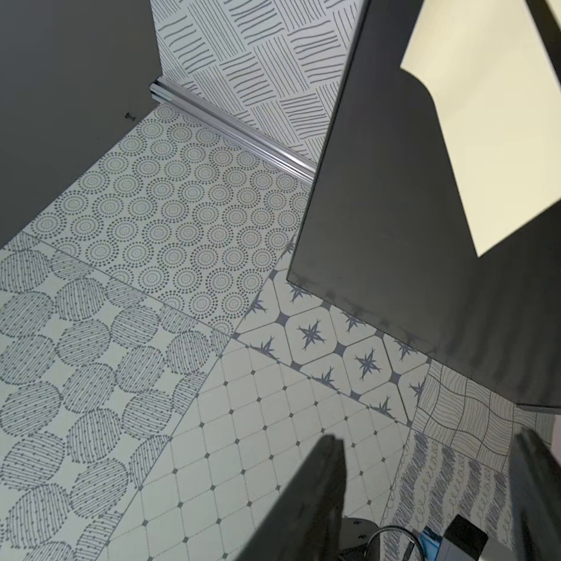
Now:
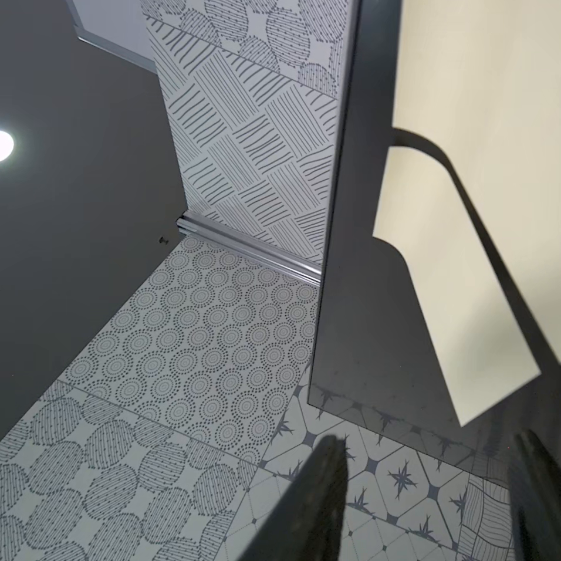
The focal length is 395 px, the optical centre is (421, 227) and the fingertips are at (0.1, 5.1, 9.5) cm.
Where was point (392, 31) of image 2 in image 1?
out of view
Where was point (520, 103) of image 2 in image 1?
out of view
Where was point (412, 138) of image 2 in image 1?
out of view
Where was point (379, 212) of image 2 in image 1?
[413, 39]
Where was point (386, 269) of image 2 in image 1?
[407, 114]
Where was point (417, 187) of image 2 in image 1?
[465, 1]
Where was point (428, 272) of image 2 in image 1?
[463, 101]
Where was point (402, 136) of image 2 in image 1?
out of view
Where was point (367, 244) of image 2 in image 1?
[390, 84]
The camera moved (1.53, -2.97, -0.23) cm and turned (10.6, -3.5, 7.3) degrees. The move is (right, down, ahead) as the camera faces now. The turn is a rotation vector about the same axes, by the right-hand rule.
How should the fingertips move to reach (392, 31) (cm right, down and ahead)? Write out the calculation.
Same point in image 1: out of view, so can't triangulate
Depth ≈ 9.2 cm
Right of the camera ≈ -0.7 cm
Down from the camera ≈ -4.3 cm
Offset = (right, down, depth) − fingertips = (-0.7, -4.3, 9.2) − (0.1, 5.1, 9.5) = (-0.8, -9.4, -0.3) cm
Would closing now pinch that exact spot? no
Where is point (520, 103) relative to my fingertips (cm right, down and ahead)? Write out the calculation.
Same point in image 1: out of view, so can't triangulate
Depth ≈ 8.0 cm
Right of the camera = (x − centre x) × depth ÷ focal length = (520 − 421) × 8.0 ÷ 395 = 2.0 cm
Down from the camera = (y − centre y) × depth ÷ focal length = (103 − 227) × 8.0 ÷ 395 = -2.5 cm
Offset = (right, down, depth) − fingertips = (2.0, -2.5, 8.0) − (0.1, 5.1, 9.5) = (1.9, -7.6, -1.5) cm
Would closing now pinch that exact spot? no
